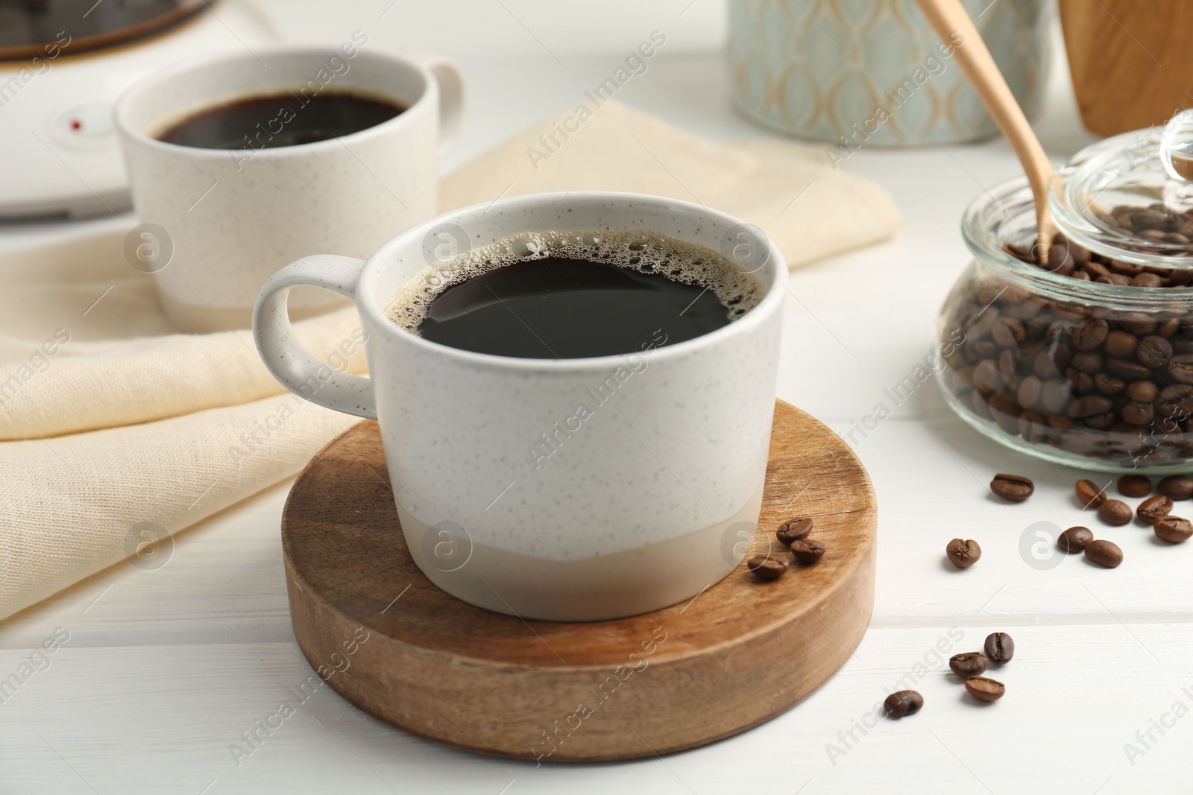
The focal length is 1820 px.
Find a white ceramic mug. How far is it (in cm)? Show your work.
Position in the image: (496, 419)
Opposite edges: (253, 318), (761, 497)
Apparent size = sqrt((761 - 253)^2 + (497 - 318)^2) = 539 px
Real size ≈ 12.2 cm
Depth = focal length * real size / apparent size = 1820 * 12.2 / 539 = 41.2 cm
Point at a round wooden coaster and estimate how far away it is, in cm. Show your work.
Position in the image: (592, 659)
Opposite edges: (296, 626), (869, 612)
Apparent size = sqrt((869 - 296)^2 + (626 - 612)^2) = 573 px
Real size ≈ 13.1 cm
Depth = focal length * real size / apparent size = 1820 * 13.1 / 573 = 41.6 cm
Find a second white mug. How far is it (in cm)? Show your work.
Position in the image: (277, 184)
Opposite edges: (131, 246), (461, 91)
Apparent size = sqrt((461 - 131)^2 + (246 - 91)^2) = 365 px
Real size ≈ 11.4 cm
Depth = focal length * real size / apparent size = 1820 * 11.4 / 365 = 56.8 cm
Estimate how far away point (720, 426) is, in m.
0.411
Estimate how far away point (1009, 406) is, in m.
0.510
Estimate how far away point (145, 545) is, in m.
0.489
